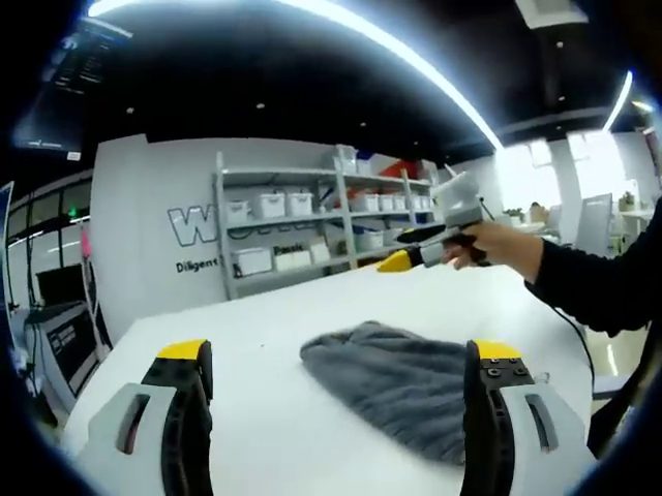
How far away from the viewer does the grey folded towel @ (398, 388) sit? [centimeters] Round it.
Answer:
About 22 centimeters.
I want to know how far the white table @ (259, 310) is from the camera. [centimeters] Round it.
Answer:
About 75 centimeters.
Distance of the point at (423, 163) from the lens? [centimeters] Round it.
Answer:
About 465 centimeters.
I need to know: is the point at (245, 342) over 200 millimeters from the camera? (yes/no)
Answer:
Yes.
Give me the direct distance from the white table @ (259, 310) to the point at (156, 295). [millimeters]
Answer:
About 2107 millimeters.
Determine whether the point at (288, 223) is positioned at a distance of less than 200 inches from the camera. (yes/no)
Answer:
Yes.
